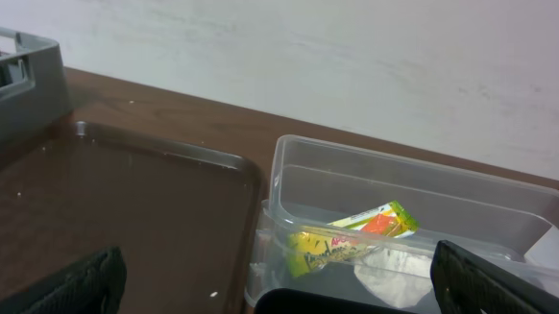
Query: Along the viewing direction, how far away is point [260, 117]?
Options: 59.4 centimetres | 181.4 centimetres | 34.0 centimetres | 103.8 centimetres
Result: 59.4 centimetres
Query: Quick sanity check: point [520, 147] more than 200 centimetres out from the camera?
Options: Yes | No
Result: No
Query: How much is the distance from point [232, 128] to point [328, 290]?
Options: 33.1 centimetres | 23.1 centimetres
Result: 33.1 centimetres
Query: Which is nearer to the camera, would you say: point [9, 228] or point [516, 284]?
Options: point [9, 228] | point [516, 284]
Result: point [516, 284]
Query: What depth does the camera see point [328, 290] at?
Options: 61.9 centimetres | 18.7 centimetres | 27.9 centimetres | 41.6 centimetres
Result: 27.9 centimetres
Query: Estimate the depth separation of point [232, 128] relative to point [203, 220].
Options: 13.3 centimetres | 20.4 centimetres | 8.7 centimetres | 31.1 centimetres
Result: 20.4 centimetres
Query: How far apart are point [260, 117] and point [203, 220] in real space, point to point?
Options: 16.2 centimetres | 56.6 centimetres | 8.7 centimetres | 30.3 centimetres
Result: 30.3 centimetres
